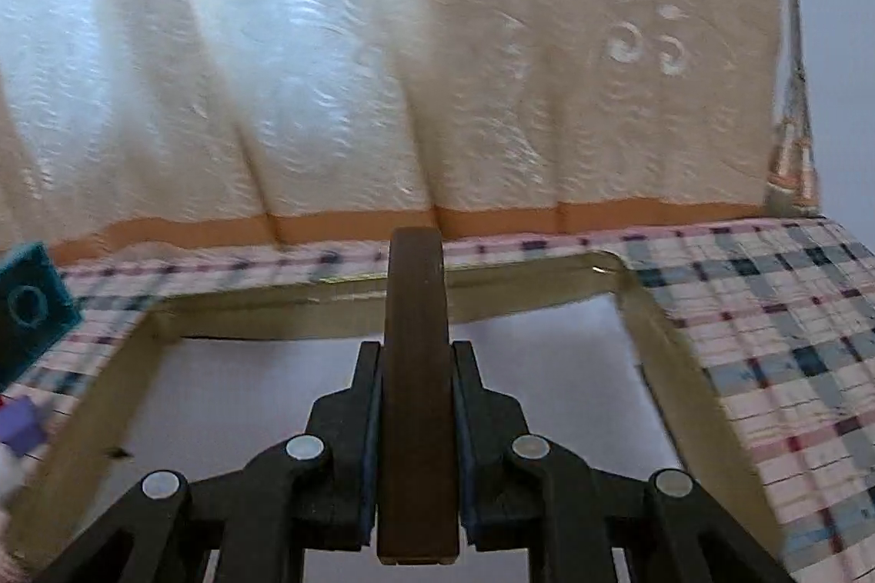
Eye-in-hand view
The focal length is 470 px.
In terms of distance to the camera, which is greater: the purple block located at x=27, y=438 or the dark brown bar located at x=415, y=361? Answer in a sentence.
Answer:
Between the purple block located at x=27, y=438 and the dark brown bar located at x=415, y=361, the one lying at greater depth is the purple block.
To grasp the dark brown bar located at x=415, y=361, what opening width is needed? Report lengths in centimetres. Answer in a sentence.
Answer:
The breadth of the dark brown bar located at x=415, y=361 is about 1.5 cm.
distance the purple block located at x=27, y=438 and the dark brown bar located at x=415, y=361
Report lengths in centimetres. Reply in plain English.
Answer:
Straight-line distance, the purple block located at x=27, y=438 to the dark brown bar located at x=415, y=361: 28.8 cm.
